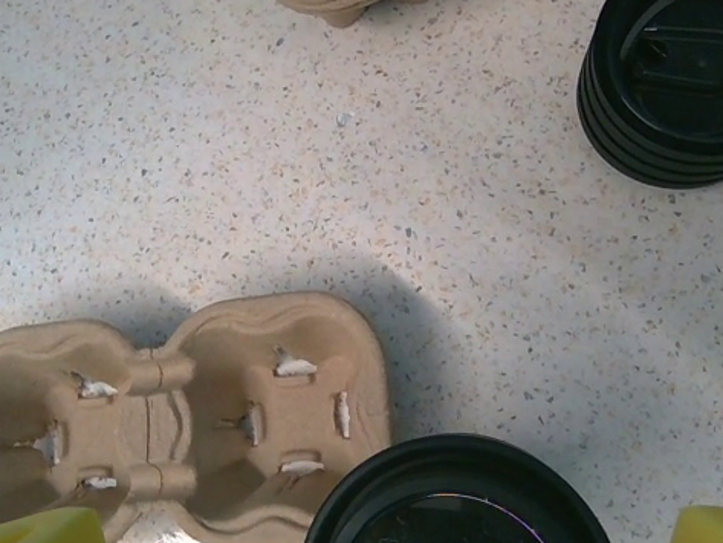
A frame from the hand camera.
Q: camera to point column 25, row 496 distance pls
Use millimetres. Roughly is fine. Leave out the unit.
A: 291
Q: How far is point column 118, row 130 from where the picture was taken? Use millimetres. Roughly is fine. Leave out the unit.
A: 353
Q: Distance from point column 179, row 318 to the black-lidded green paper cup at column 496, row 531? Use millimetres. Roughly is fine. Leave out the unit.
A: 215
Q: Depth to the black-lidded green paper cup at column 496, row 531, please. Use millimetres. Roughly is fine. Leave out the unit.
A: 148
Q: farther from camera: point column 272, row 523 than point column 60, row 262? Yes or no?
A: no
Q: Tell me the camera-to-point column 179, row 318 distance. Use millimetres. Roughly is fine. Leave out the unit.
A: 314
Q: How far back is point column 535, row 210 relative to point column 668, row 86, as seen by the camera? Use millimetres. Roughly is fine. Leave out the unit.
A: 41
